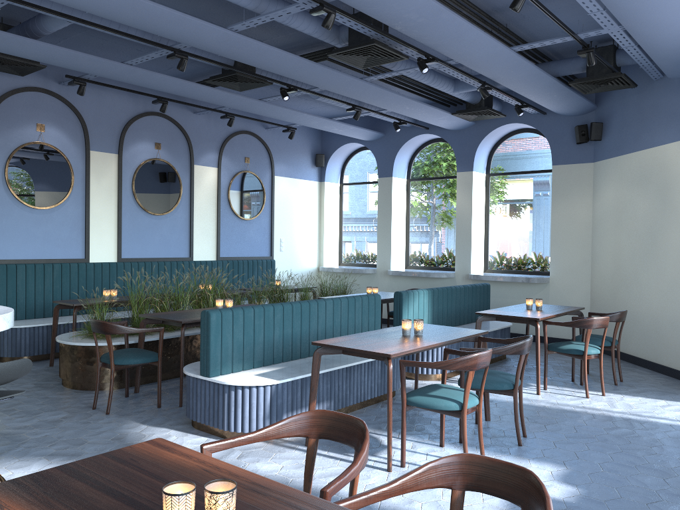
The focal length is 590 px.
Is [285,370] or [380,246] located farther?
[380,246]

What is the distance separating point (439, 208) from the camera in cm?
1062

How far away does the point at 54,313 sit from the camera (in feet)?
22.2

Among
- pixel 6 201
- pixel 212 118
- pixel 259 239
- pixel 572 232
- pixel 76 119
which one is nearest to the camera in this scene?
pixel 6 201

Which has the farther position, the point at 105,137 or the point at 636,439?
the point at 105,137

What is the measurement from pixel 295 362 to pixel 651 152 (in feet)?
16.9

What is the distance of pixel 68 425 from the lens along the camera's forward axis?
4.63 meters

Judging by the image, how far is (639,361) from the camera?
7303 mm

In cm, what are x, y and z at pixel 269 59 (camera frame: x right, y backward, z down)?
(-74, -622, -207)

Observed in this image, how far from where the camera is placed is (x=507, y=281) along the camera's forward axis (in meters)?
8.98

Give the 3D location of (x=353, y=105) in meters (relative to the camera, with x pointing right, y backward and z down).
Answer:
(0.20, -8.53, -2.16)

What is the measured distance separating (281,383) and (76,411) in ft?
6.42

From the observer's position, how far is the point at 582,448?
14.1ft

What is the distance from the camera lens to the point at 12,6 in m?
6.20

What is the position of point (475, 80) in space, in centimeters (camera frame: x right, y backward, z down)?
(164, -711, -211)

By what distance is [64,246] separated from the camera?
780 cm

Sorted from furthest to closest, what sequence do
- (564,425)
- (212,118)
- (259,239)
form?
(259,239), (212,118), (564,425)

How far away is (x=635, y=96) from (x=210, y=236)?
650 cm

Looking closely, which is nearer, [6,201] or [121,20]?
[121,20]

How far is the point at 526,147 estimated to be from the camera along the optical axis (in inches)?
378

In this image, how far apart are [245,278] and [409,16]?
616 centimetres

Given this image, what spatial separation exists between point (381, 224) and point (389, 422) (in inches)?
284

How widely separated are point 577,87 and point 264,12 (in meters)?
3.93
